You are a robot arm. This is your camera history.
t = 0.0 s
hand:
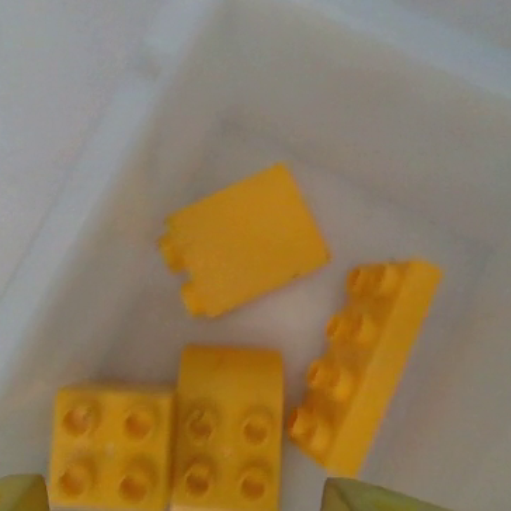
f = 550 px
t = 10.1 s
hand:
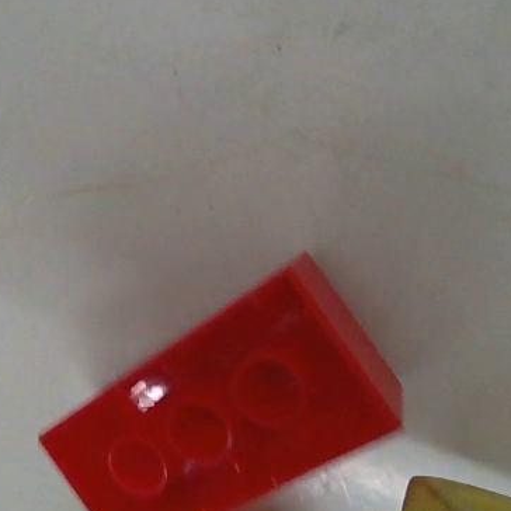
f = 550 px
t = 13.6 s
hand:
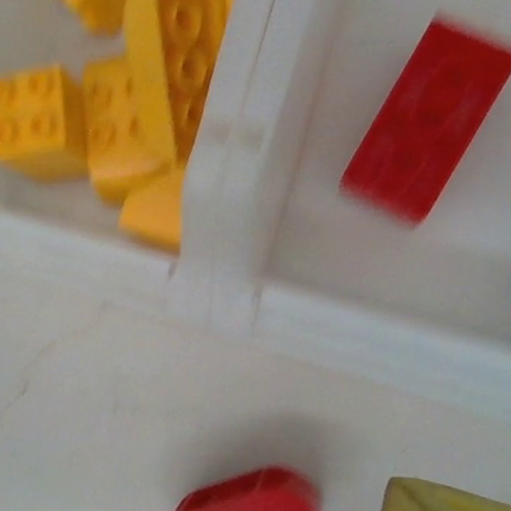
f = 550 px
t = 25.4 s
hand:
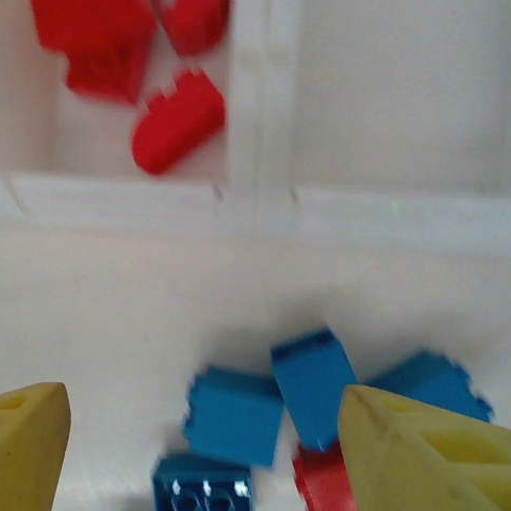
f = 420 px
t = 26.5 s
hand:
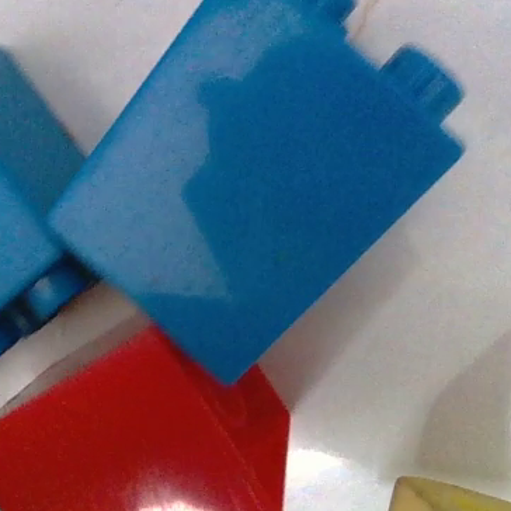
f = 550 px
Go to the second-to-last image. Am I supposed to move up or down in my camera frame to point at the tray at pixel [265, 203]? Shift up, then it points at the tray at pixel [265, 203].
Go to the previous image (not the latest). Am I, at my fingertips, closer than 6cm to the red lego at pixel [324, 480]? No
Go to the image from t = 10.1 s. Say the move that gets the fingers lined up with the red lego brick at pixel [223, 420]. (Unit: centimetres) Slide 0.7cm right and 1.0cm up.
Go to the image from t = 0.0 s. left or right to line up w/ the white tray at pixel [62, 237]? Left, I think.
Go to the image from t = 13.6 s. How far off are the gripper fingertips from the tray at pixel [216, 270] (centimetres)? approx 9.0cm
